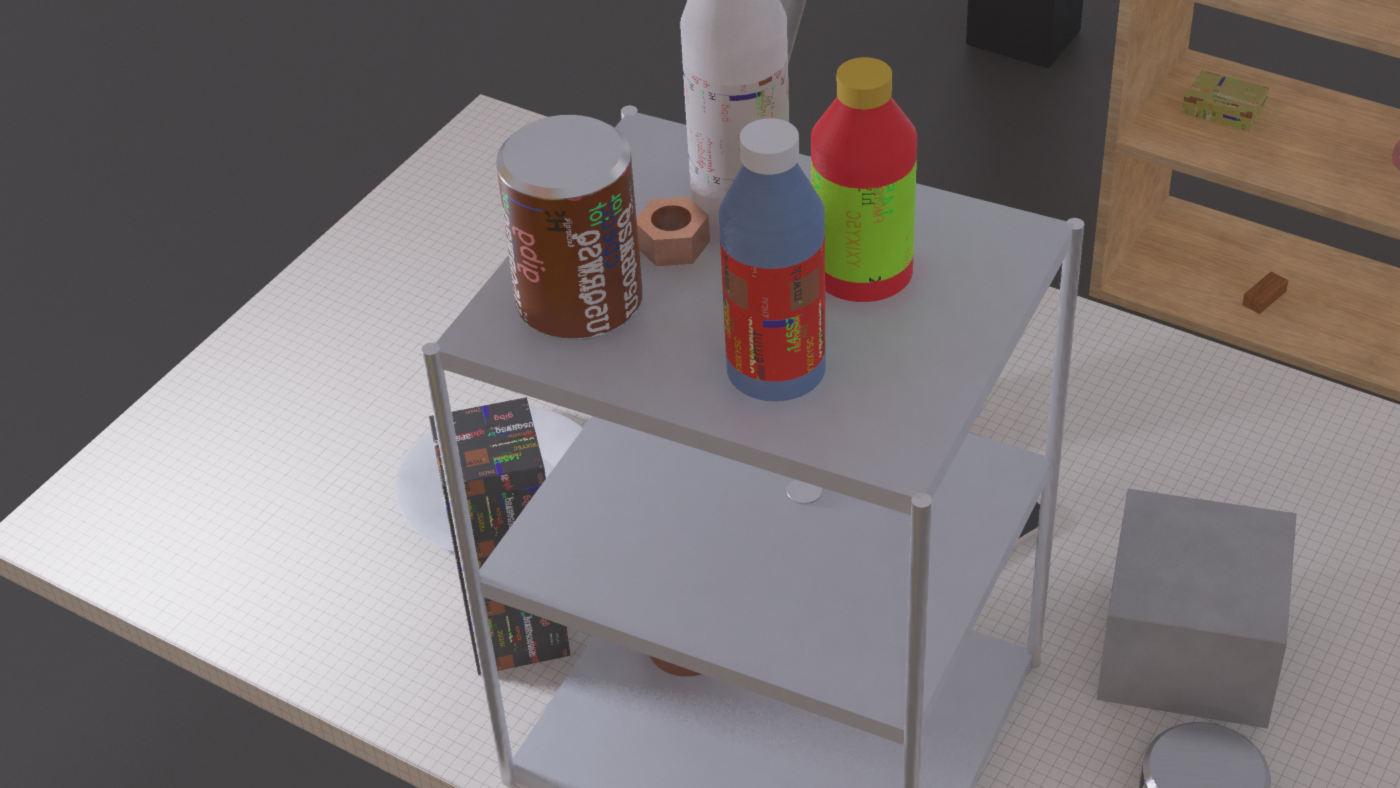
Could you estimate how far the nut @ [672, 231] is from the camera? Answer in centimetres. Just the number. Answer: 125
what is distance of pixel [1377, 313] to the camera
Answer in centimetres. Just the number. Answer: 297
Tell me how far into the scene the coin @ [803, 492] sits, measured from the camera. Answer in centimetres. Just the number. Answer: 139
